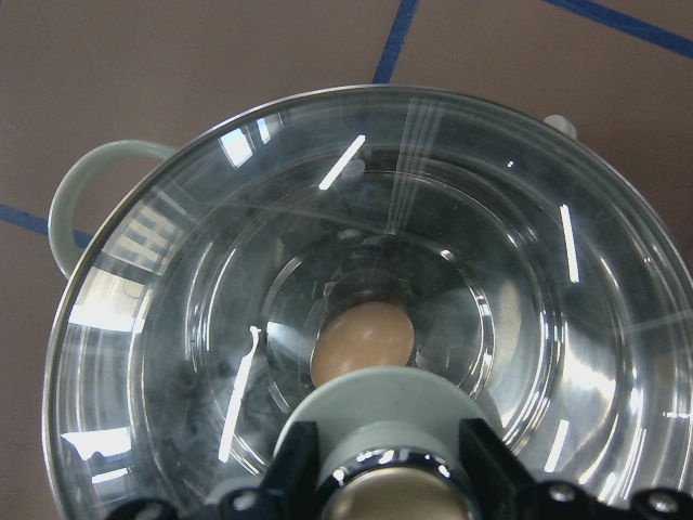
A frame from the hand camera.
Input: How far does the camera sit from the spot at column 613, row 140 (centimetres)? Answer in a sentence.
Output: From where the picture was taken, the spot at column 613, row 140 is about 31.2 cm away.
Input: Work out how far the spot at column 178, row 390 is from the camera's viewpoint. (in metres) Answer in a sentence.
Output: The spot at column 178, row 390 has a depth from the camera of 0.221 m.
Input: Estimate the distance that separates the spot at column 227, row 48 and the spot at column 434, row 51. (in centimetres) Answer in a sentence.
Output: The 3D distance between the spot at column 227, row 48 and the spot at column 434, row 51 comes to 12.7 cm.
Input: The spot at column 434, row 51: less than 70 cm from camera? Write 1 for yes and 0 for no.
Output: 1
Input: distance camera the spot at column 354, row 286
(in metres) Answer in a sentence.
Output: Looking through the camera, the spot at column 354, row 286 is about 0.265 m away.
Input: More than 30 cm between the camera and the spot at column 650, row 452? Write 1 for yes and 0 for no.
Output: 0
